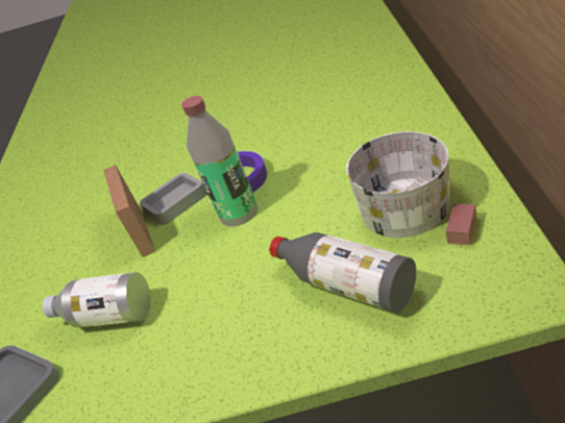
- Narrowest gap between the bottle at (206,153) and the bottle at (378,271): 11.5 cm
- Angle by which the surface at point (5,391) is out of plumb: 90°
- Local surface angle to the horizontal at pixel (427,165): 86°
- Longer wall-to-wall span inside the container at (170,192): 7.9 cm
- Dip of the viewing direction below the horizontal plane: 37°
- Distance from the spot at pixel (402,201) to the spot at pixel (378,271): 12.2 cm
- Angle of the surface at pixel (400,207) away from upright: 3°
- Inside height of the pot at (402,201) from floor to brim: 8.0 cm
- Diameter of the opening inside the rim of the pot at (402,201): 13.4 cm
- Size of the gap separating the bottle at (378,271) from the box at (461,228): 8.0 cm
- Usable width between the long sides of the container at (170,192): 5.0 cm
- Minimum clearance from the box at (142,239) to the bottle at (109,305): 8.0 cm
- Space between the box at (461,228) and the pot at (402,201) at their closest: 1.1 cm
